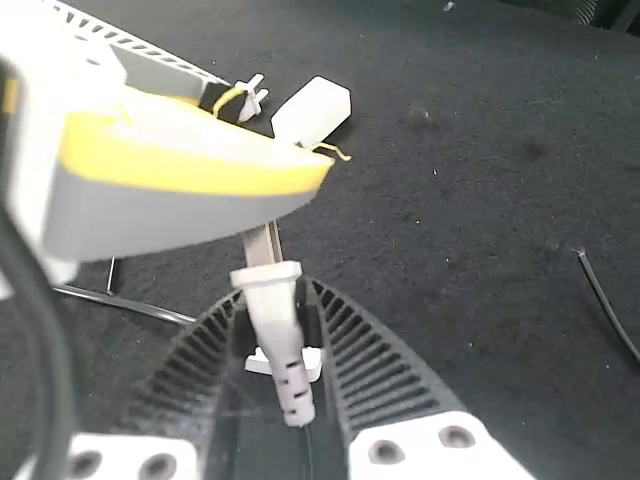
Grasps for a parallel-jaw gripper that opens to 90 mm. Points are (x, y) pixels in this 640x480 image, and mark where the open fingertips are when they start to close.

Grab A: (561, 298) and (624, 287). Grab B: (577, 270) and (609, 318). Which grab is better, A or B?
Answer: A

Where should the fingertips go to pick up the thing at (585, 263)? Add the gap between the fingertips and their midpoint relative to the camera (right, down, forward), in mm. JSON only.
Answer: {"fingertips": [[567, 299], [618, 286]], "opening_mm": 27, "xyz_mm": [132, 29, 216]}

